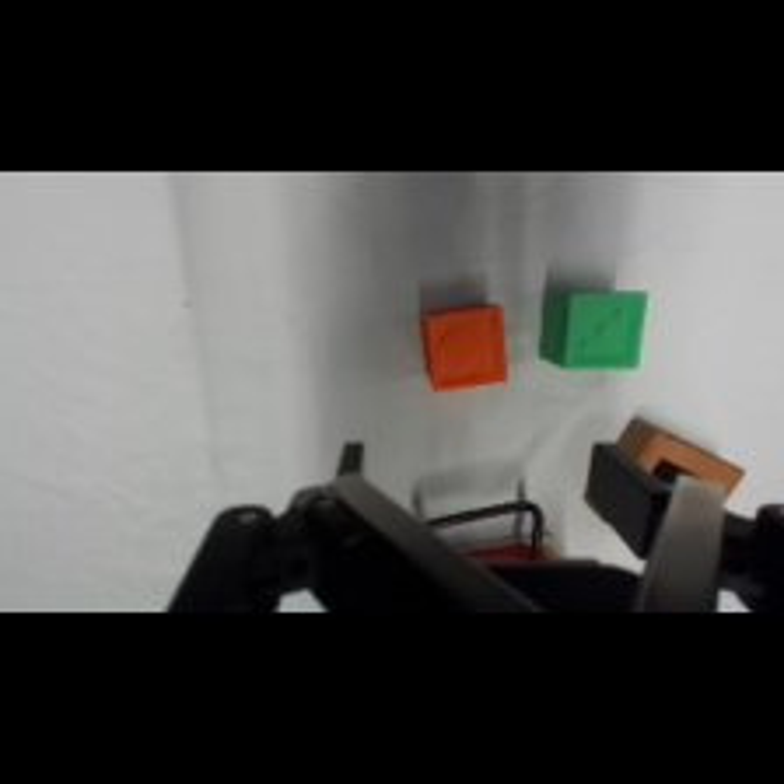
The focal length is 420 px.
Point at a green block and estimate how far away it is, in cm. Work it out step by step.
Pixel: (596, 327)
Opposite edges: (591, 364), (595, 294)
Size in pixels = √((595 - 591)² + (364 - 294)²) = 70 px
Physical size ≈ 4.9 cm
Distance from the camera = focal length × physical size / size in pixels = 420 × 4.9 / 70 = 29.4 cm
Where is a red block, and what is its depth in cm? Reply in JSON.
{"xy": [463, 344], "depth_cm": 30.5}
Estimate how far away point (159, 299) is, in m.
0.337
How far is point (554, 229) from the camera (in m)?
0.332
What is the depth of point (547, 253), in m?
0.336
